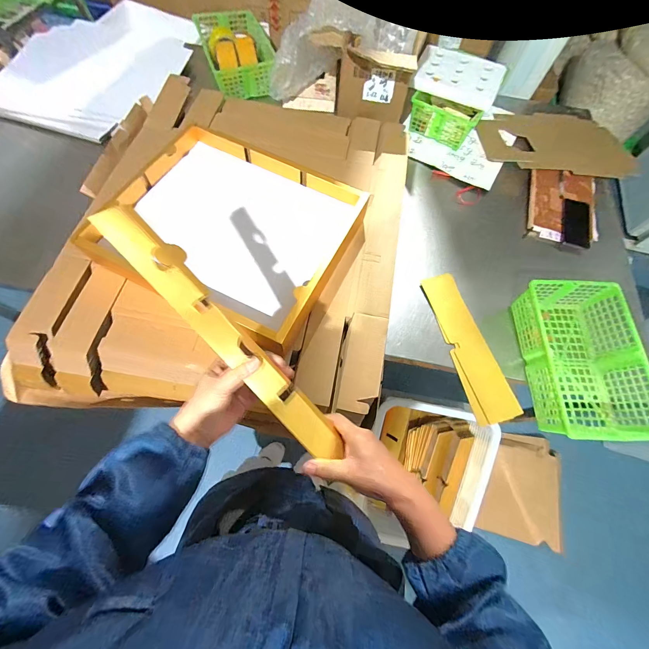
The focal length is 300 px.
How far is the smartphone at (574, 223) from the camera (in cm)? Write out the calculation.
Edges: (578, 201), (575, 246)
Physical size across the line of sight ≈ 13.0 cm
Apparent size = √((578 - 575)² + (246 - 201)²) = 45 px
Distance = focal length · physical size / apparent size = 300 · 13.0 / 45 = 86.7 cm
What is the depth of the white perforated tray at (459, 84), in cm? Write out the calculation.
Edges: (418, 62), (499, 89)
Physical size across the line of sight ≈ 26.0 cm
Apparent size = √((499 - 418)² + (89 - 62)²) = 85 px
Distance = focal length · physical size / apparent size = 300 · 26.0 / 85 = 91.8 cm
